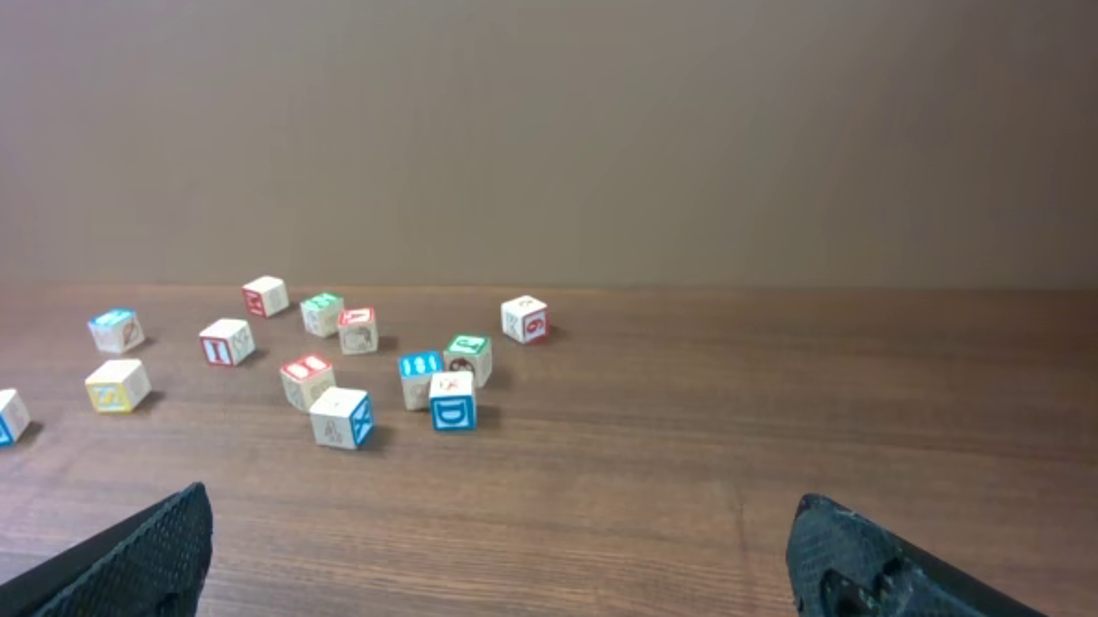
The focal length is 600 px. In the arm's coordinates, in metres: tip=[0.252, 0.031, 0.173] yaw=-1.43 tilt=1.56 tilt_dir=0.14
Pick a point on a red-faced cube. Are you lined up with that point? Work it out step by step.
Red-faced cube: pixel (355, 320)
Going straight down, the gripper lands: below the image
Offset right in the image ≈ -0.137 m
Offset up in the image ≈ 0.390 m
Image right, in the arm's axes = (cos(yaw), sin(yaw)) = (cos(-1.43), sin(-1.43)) = (0.140, -0.990)
Image up, in the arm's axes = (-sin(yaw), cos(yaw)) = (0.990, 0.140)
Move = offset right × image right + offset up × image up = -0.137 × (0.140, -0.990) + 0.390 × (0.990, 0.140) = (0.367, 0.190) m
Goal = tip + move = (0.252, 0.031) + (0.367, 0.190) = (0.619, 0.221) m
Length of the move = √(0.367² + 0.190²) = 0.413 m
Lined up (within 0.02 m)? 0.413 ≥ 0.02, so no
